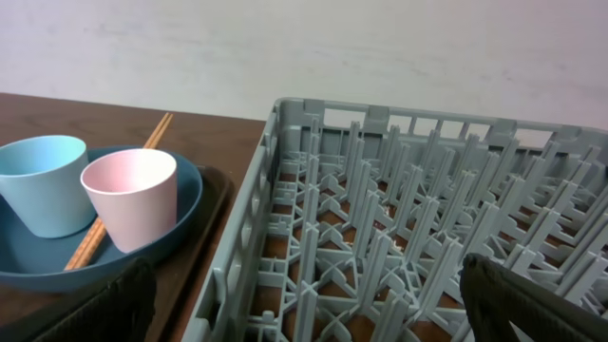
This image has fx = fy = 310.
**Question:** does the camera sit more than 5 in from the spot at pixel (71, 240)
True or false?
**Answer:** True.

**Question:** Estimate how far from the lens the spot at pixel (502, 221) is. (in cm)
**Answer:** 36.0 cm.

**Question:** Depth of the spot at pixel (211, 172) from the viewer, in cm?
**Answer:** 43.9 cm.

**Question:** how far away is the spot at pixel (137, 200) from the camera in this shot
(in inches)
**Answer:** 9.8 in.

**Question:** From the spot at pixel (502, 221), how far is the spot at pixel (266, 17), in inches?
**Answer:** 18.0 in.

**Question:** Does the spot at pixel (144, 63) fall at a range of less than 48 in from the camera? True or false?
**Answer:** True.

